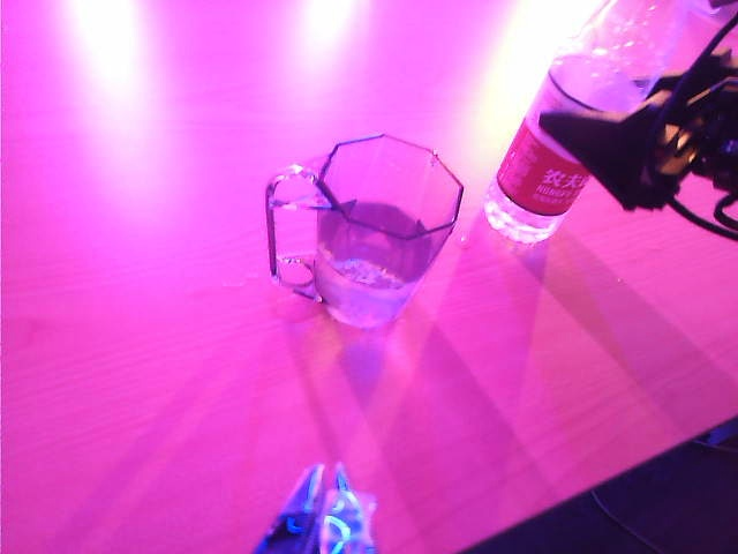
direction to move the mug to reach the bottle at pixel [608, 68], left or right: right
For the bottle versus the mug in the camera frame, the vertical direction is up.
